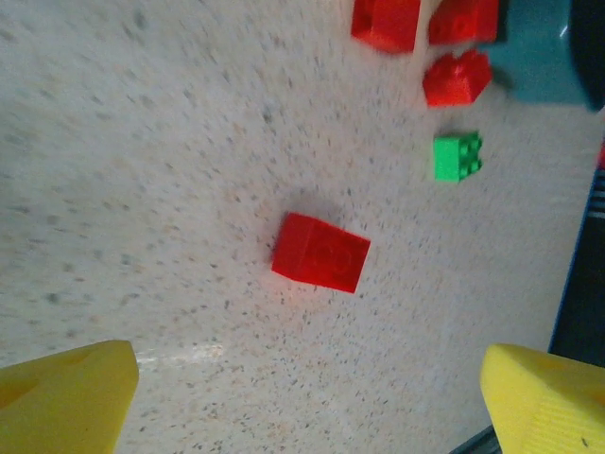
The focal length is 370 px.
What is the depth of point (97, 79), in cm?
12.7
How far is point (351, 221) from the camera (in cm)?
22.8
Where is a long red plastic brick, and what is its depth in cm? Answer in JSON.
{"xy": [316, 253], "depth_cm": 18.0}
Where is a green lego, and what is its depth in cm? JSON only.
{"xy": [457, 151], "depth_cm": 25.9}
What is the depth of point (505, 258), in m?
0.412
